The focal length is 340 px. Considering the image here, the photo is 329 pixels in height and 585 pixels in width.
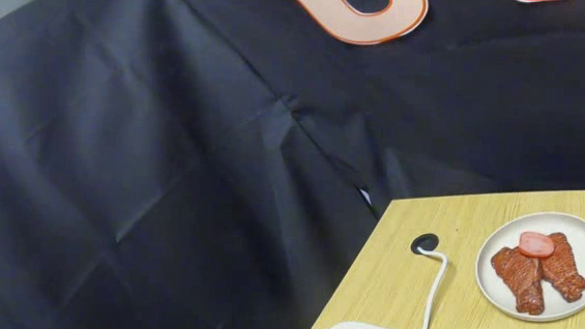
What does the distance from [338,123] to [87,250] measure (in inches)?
30.23

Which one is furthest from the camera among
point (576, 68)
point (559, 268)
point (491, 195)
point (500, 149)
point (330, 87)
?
point (330, 87)

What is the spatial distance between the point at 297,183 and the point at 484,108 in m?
0.594

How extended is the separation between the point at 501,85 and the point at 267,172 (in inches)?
26.83

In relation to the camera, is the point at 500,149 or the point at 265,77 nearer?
the point at 500,149

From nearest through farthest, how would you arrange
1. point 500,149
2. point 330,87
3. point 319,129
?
point 500,149
point 330,87
point 319,129

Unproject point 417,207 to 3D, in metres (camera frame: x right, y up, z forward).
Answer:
(0.275, -0.101, 0.711)

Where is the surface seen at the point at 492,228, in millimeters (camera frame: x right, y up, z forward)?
(352, -111, 519)

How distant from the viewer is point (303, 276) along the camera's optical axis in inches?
39.91

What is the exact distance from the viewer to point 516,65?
1.720ft

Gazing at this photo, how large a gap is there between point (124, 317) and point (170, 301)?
0.124 metres

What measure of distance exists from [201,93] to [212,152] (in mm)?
204

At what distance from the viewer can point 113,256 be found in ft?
2.237

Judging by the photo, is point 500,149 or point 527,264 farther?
point 500,149

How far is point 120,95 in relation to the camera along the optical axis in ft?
2.640

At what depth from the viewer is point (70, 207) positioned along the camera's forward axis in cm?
65.8

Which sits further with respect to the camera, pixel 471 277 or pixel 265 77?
pixel 265 77

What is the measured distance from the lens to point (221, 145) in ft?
3.166

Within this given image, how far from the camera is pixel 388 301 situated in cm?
50.5

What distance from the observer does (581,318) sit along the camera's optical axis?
265 millimetres

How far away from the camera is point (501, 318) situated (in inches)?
13.61

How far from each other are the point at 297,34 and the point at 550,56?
0.593m

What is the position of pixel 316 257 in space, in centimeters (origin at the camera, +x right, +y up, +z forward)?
(7.3, -33.2, 103.1)
